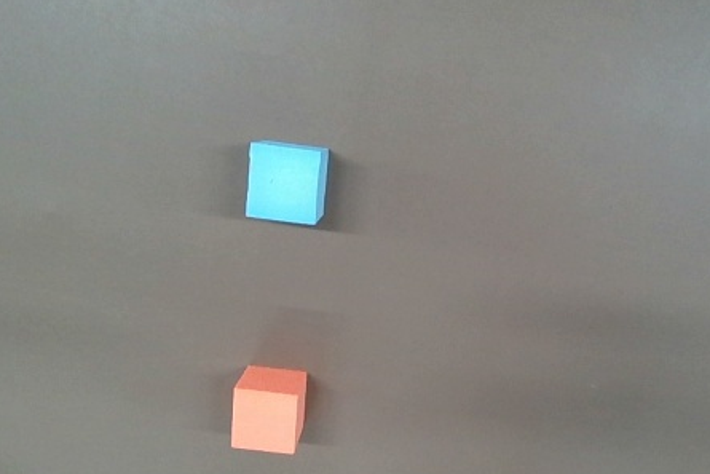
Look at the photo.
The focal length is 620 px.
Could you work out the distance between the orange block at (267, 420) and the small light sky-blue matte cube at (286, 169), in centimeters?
~23.1 cm
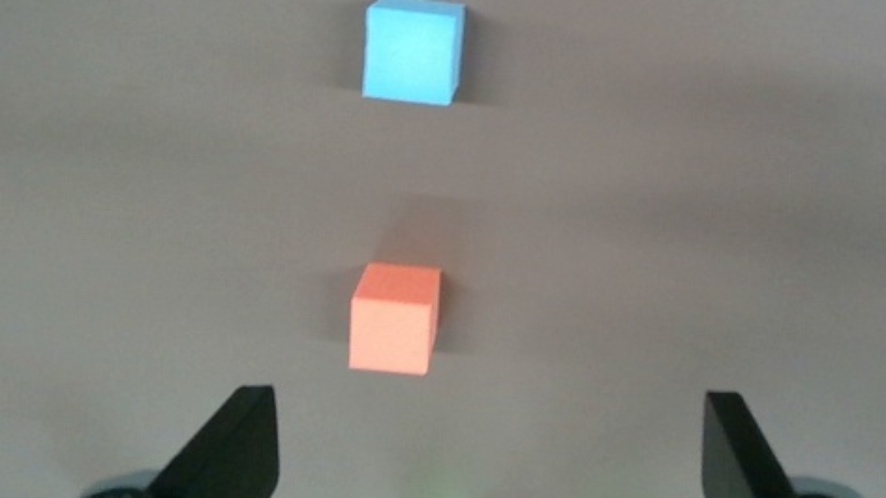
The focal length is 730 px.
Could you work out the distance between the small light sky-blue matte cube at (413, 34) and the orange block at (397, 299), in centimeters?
~20.7 cm
